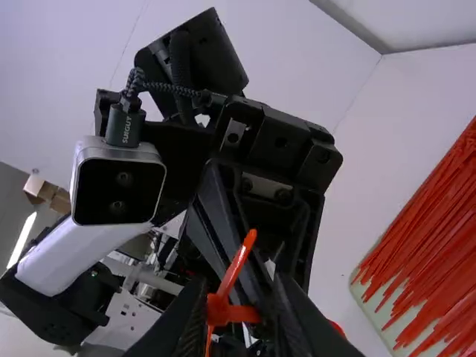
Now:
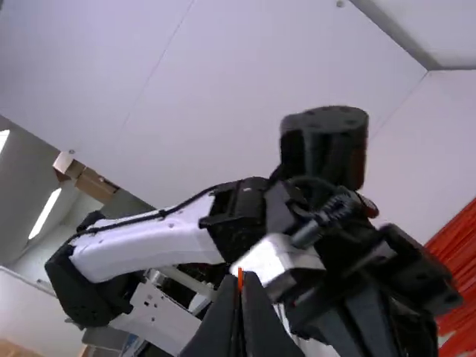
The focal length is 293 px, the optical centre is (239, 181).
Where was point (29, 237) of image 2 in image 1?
[7, 267]
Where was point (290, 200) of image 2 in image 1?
moved
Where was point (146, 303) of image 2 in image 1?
[123, 313]
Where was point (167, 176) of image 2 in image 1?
hidden
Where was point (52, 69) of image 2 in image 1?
[3, 87]
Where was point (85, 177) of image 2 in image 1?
[59, 197]
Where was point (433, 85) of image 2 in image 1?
[388, 68]
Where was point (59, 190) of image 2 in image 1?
[35, 213]
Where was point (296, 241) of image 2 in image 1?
moved
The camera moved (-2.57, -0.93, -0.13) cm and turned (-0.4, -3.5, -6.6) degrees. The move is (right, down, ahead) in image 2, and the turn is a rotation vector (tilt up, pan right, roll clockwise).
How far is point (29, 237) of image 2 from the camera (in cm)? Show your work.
Match in image 1: (7, 267)
Lens distortion: small
Without the rotation = (7, 267) rotated by (0.4, 3.5, 6.6) degrees = (27, 236)
Disparity in x = 27 - 29 = -2 px, too small to triangulate
Estimated depth ≈ 371.2 cm
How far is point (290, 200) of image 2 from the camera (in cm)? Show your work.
Match in image 1: it moved, so can't triangulate
Estimated depth ≈ 16.8 cm
